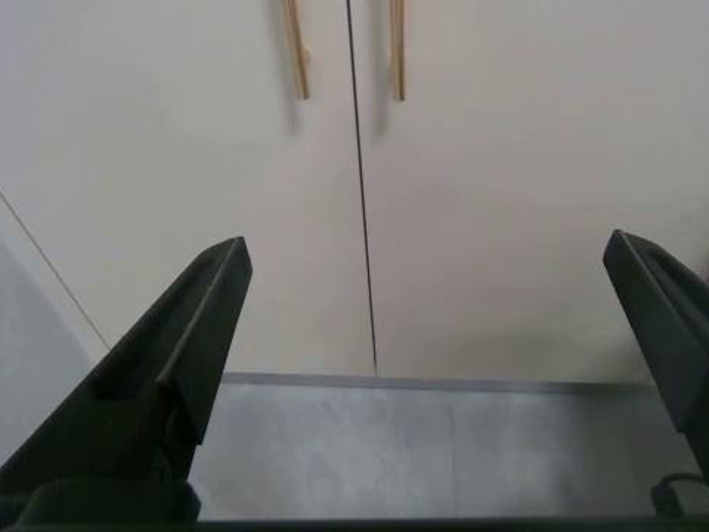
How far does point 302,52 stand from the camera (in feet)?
1.29

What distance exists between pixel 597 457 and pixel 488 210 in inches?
19.79

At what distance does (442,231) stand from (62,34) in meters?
0.38

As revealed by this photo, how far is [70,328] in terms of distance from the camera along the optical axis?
723 mm

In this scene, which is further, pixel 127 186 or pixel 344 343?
pixel 344 343

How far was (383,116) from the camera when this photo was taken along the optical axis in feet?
1.41

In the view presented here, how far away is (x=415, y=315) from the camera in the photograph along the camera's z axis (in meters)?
0.62

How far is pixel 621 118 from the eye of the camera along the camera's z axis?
40.6 centimetres

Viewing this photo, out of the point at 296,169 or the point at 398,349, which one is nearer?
the point at 296,169

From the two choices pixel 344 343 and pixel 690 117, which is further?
pixel 344 343

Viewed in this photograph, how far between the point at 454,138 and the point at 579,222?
17.0 cm

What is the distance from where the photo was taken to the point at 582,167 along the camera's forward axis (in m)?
0.44

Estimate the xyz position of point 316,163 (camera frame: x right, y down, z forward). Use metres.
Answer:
(-0.036, -0.099, 0.474)

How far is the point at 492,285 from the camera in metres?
0.57

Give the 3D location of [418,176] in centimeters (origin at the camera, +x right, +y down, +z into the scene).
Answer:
(6.3, -8.8, 47.2)

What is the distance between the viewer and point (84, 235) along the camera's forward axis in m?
0.58

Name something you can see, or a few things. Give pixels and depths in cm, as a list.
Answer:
- cupboard doors [516,176]: 46.0 cm

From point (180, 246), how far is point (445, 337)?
13.88 inches
